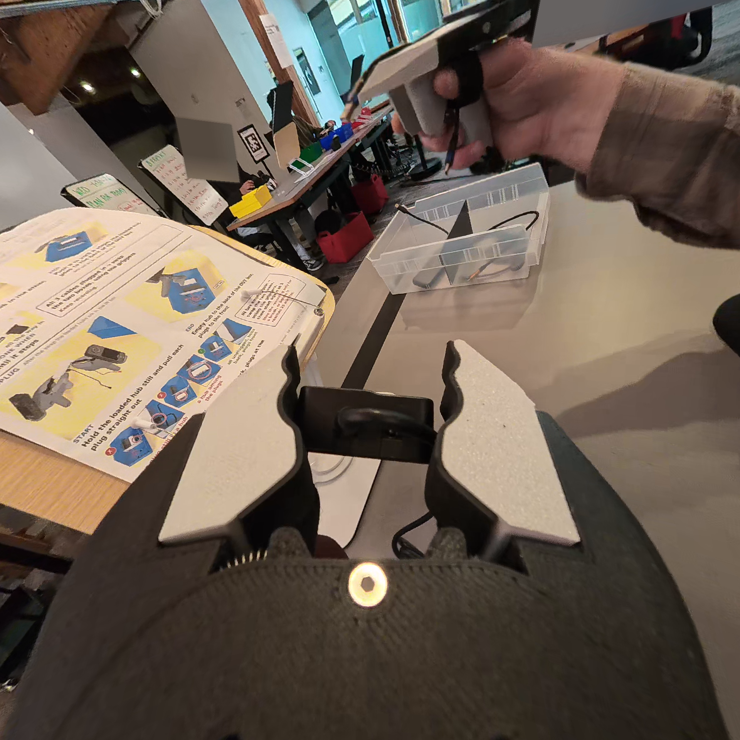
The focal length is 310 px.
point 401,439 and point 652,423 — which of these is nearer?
point 401,439

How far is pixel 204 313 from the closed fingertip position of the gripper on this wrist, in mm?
272

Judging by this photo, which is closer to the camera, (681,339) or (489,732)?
(489,732)

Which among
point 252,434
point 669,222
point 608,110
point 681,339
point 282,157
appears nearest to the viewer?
point 252,434

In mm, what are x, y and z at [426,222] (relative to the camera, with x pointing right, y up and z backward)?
(127, 331, -699)

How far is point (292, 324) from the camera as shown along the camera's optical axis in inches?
13.67

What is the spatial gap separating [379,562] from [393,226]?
27.79 inches

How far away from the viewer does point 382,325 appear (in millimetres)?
610

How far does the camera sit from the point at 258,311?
1.169 ft

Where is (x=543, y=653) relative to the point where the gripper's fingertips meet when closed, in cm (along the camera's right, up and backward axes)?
(2.3, -4.9, 10.0)

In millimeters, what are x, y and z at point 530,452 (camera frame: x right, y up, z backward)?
(39, -20, -76)

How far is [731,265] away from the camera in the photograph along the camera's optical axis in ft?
1.229

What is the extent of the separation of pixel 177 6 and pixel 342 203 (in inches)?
196.07

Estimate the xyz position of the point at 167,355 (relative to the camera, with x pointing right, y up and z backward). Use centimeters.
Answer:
(-19.6, 1.4, -30.1)

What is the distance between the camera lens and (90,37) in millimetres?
4010

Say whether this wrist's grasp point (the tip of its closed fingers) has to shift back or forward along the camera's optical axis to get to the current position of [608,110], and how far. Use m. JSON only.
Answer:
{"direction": "forward", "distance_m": 0.113}

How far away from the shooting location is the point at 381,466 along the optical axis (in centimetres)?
40.0

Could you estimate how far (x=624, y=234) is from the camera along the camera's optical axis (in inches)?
19.21

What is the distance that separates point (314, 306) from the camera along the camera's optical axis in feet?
1.237

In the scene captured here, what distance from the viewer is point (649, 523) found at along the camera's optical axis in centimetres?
25.6

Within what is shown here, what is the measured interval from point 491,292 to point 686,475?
1.160ft

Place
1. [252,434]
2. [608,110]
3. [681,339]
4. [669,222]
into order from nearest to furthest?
[252,434]
[608,110]
[669,222]
[681,339]

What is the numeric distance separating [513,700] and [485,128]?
0.381 m

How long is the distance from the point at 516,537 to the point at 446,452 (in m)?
0.023

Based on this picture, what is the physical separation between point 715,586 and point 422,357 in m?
0.366

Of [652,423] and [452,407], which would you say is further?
[652,423]

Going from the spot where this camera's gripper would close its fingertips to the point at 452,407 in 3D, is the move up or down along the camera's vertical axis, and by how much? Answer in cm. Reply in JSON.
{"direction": "down", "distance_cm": 2.2}
